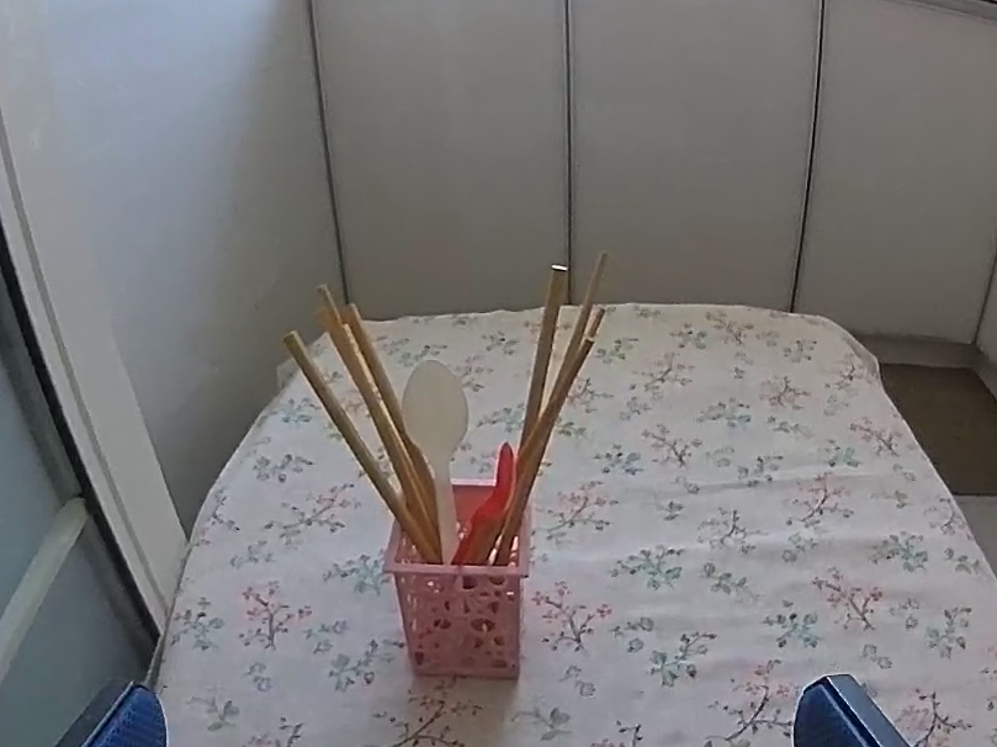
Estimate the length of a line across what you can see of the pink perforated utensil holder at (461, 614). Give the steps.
Real size: about 7.0 cm
Edges: (398, 599), (521, 599)
Apparent size = 521 - 398 = 123 px
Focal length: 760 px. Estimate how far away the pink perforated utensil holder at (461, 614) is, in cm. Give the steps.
Distance from the camera = focal length * real size / apparent size = 760 * 7.0 / 123 = 43.3 cm
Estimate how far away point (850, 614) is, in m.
0.48
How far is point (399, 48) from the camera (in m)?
1.07
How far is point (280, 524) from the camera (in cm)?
58.0
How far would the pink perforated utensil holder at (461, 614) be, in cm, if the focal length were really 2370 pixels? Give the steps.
Distance from the camera = focal length * real size / apparent size = 2370 * 7.0 / 123 = 134.9 cm
